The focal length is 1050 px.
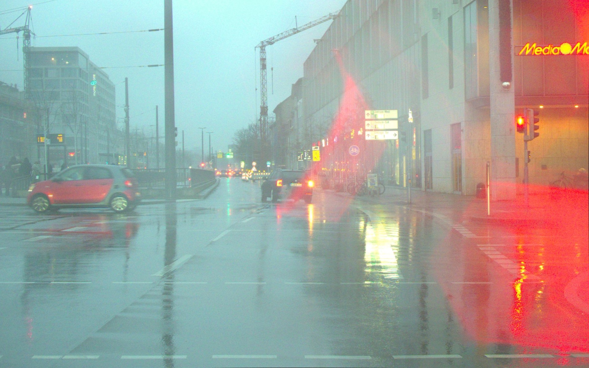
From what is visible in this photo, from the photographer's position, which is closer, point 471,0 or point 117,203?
point 117,203

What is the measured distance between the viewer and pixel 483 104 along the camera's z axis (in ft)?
167

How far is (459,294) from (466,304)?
4037 mm

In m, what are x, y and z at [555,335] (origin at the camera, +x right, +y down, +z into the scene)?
(2.36, 1.38, 9.44)

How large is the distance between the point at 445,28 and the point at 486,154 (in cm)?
961

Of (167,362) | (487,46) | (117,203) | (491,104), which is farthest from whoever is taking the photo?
(491,104)

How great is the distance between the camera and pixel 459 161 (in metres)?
54.4

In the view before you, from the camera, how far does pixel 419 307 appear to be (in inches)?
2216

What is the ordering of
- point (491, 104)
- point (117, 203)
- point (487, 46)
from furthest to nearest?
point (491, 104)
point (487, 46)
point (117, 203)

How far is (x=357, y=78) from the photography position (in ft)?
186

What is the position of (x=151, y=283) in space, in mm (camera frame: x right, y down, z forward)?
(-1726, 1259, 12864)

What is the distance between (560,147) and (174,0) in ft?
65.2

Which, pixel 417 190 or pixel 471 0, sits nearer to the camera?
pixel 471 0

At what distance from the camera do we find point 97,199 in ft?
109

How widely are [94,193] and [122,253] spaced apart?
2.09 metres

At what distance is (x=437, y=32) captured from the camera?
59.7 metres

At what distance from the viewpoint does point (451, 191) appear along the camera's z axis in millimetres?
56594

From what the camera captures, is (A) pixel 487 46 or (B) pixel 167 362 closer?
(B) pixel 167 362

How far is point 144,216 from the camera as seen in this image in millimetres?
33051

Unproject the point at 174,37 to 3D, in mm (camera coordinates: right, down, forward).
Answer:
(-5114, -6147, 45579)

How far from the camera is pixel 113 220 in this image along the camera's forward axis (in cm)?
3958

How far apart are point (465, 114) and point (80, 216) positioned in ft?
83.5

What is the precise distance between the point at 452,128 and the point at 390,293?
9.41m
